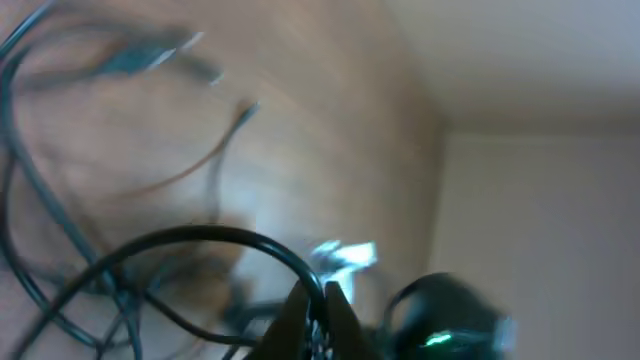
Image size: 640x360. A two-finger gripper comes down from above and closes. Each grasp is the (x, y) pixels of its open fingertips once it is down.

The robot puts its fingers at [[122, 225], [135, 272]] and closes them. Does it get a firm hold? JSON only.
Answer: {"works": true}

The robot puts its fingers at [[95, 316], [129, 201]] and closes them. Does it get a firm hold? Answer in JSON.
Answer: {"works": false, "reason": "slips"}

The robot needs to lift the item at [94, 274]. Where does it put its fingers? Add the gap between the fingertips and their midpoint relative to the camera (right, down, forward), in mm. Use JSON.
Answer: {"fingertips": [[58, 287], [157, 235]], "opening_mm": 65, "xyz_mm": [-139, 52, 216]}

